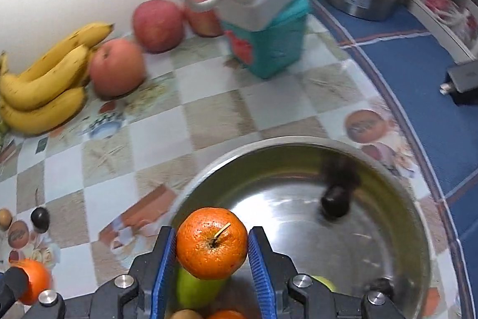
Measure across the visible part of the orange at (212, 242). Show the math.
Real size ≈ 3.5 cm
Edges: (212, 207), (212, 279)
Size in pixels = 279 − 207 = 72 px
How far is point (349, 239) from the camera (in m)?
0.195
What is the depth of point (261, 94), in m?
0.268
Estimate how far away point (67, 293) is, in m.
0.225
